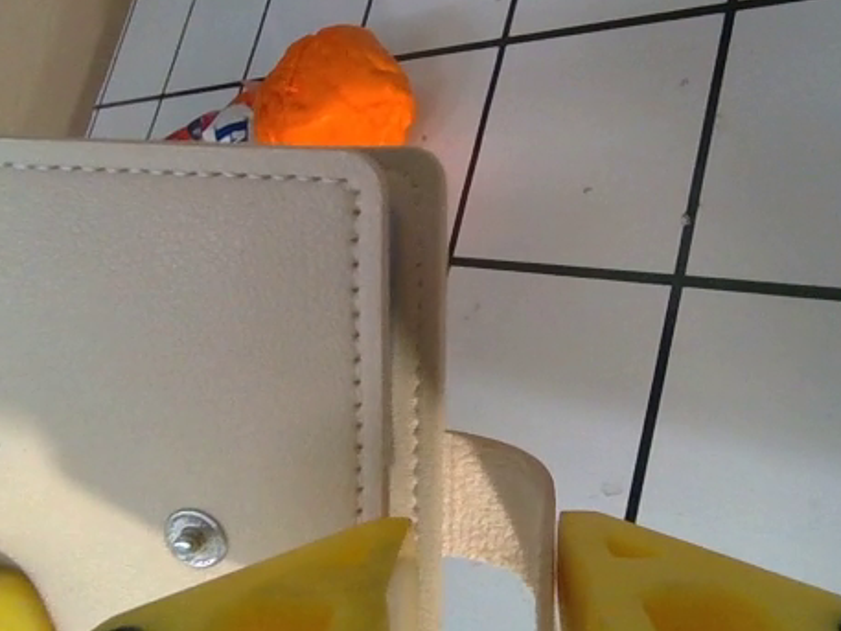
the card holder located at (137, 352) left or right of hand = Left.
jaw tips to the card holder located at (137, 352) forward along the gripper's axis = 0.9cm.
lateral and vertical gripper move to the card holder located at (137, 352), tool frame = 4.3cm left and 2.5cm up.
